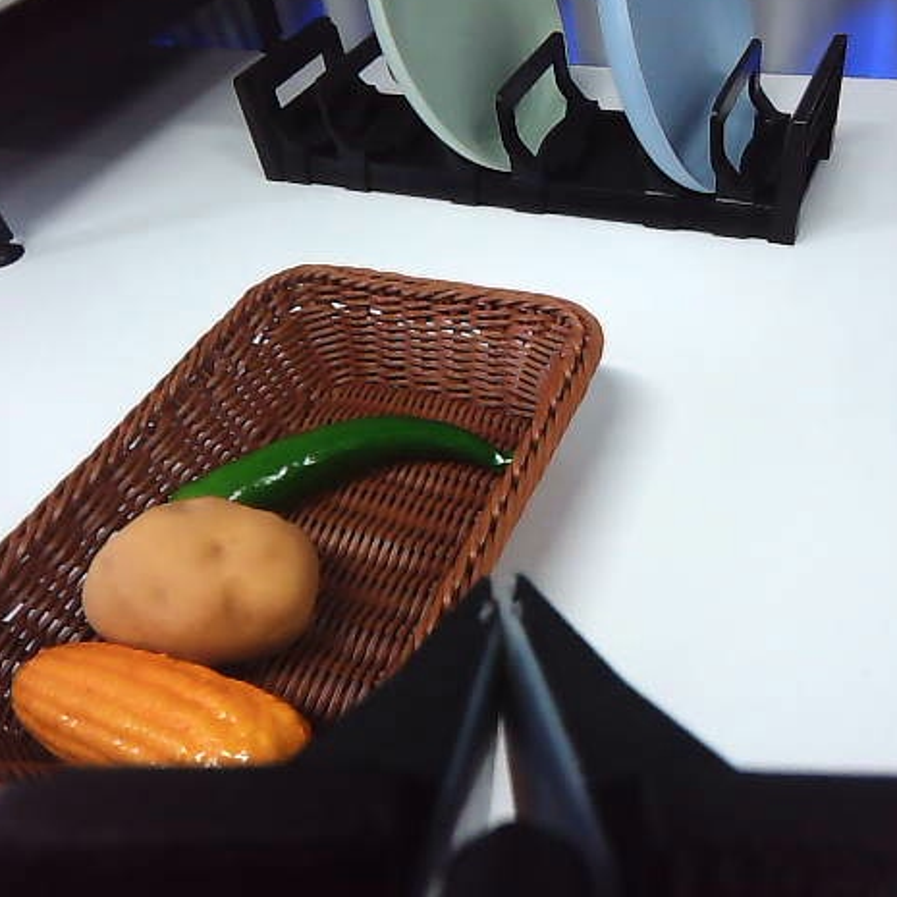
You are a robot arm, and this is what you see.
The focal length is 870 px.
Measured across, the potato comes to 8.5 cm.
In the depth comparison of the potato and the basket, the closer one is the potato.
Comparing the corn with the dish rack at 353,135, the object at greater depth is the dish rack.
